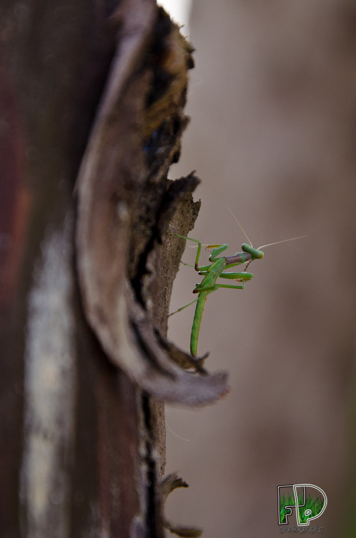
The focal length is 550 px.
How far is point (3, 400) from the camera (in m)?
0.10
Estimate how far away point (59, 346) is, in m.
0.10
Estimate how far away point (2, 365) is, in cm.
10.3
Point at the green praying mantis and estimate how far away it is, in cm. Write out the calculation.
Pixel: (220, 273)
Edge pixels: (191, 354), (248, 238)
Size in pixels = √((248 - 191)² + (354 - 238)²) = 129 px
Real size ≈ 4.8 cm
Distance from the camera = focal length × real size / size in pixels = 550 × 4.8 / 129 = 20.5 cm
